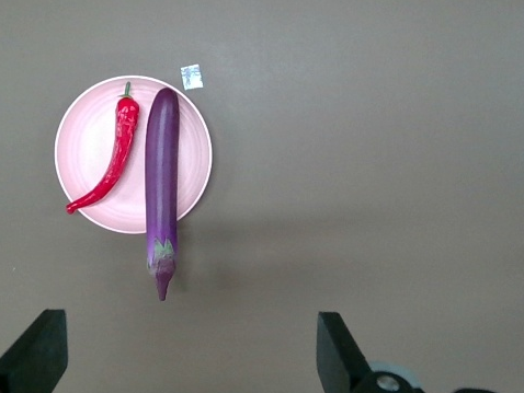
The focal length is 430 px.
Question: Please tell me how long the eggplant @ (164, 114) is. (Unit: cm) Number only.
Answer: 25.6

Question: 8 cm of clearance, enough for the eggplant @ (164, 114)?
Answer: Yep

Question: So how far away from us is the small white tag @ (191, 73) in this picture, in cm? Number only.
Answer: 54.8

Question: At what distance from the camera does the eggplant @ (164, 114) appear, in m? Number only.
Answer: 0.509

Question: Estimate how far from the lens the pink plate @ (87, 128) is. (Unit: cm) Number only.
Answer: 54.9

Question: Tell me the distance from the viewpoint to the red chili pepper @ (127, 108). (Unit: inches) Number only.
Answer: 20.6

